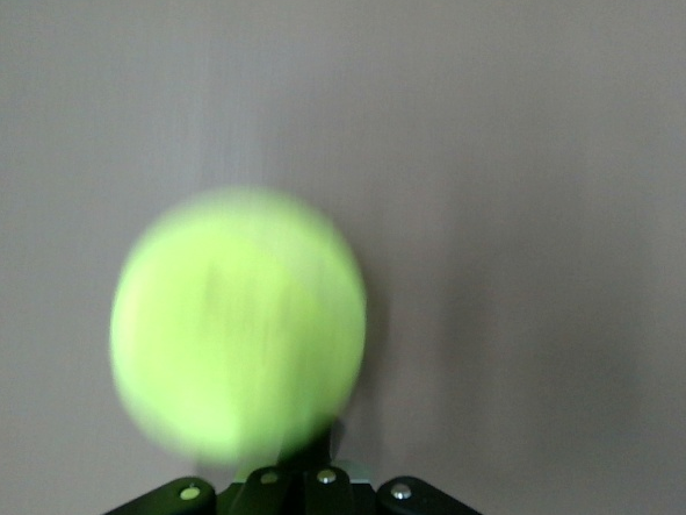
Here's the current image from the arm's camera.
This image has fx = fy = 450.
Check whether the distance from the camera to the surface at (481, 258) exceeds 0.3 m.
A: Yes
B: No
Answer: B
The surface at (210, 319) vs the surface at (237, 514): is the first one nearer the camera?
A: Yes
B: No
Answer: B
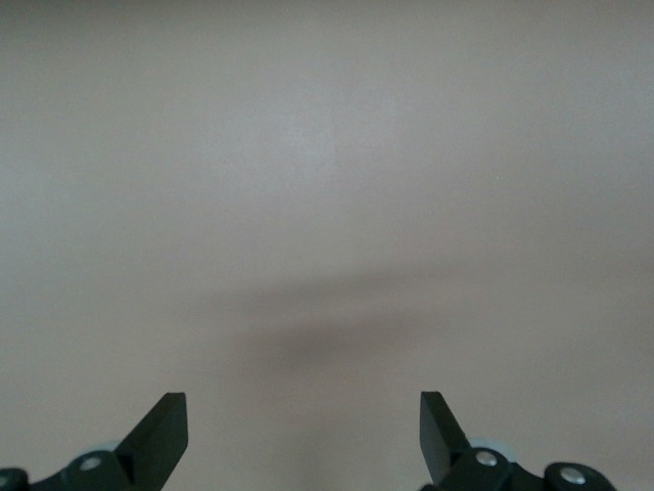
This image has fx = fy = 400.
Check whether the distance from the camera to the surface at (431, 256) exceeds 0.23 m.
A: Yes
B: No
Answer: A
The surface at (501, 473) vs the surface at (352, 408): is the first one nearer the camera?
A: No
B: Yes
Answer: B
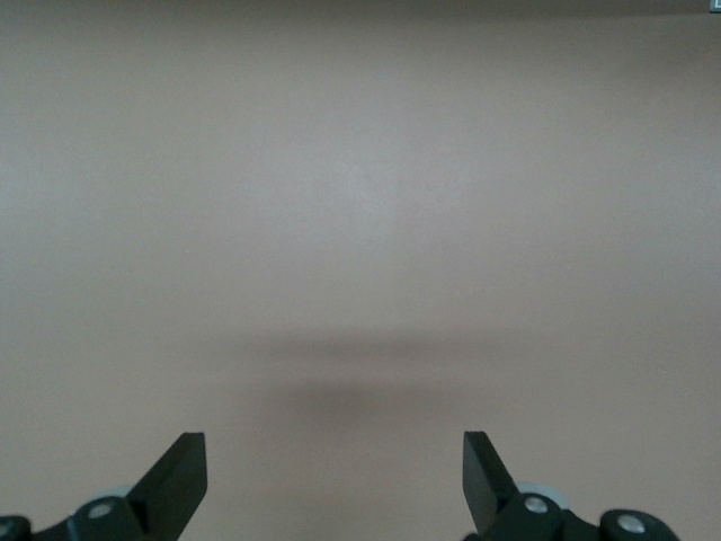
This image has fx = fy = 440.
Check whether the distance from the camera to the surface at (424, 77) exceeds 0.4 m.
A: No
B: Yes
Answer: B
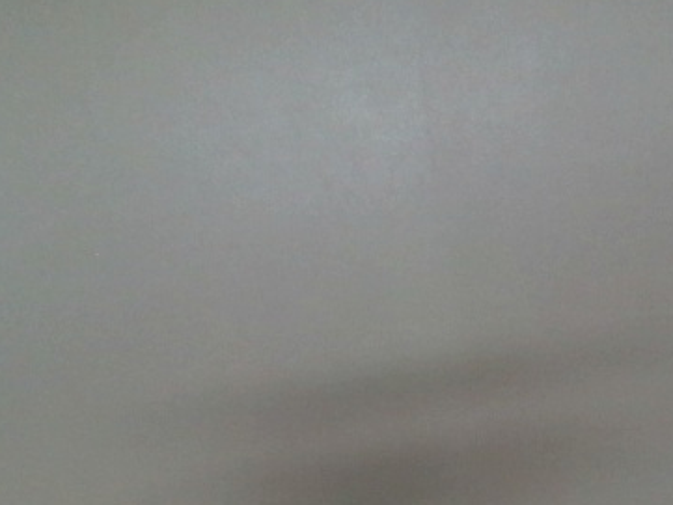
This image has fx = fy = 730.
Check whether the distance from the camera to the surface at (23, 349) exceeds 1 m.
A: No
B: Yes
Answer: A
